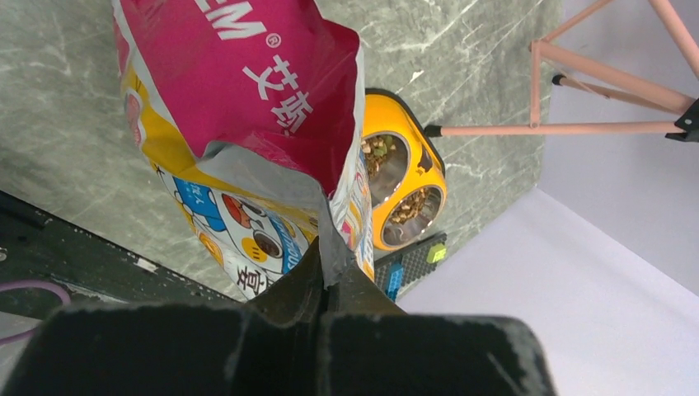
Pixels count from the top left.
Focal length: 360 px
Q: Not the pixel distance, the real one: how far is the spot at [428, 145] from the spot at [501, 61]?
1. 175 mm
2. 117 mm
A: 1
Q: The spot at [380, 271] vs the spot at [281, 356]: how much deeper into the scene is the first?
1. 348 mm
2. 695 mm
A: 2
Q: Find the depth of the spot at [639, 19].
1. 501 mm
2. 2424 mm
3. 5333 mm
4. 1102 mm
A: 1
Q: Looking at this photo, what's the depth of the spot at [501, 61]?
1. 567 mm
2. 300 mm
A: 1
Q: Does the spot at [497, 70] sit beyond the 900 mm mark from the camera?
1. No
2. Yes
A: 1
